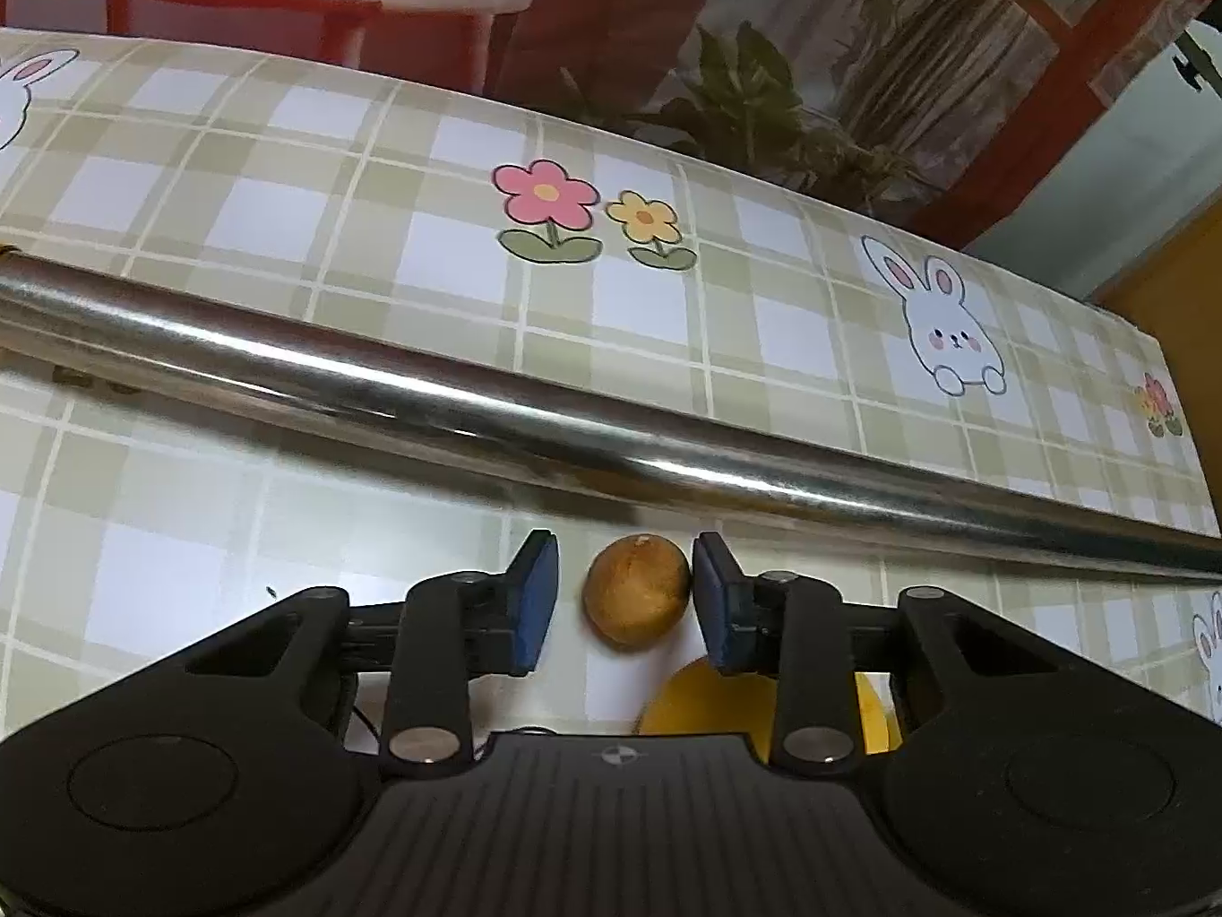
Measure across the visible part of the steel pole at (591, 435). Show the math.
Physical span ≈ 2.3 cm
Edges: (578, 492), (601, 394)
Span in pixels = sqrt((601 - 578)^2 + (492 - 394)^2) = 101 px
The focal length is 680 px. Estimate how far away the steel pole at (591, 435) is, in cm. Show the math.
Depth = focal length * physical span / span in pixels = 680 * 2.3 / 101 = 15.5 cm
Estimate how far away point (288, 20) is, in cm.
34.0
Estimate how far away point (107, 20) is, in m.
0.294
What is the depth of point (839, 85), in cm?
43.1
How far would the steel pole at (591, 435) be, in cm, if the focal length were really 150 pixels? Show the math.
Depth = focal length * physical span / span in pixels = 150 * 2.3 / 101 = 3.4 cm
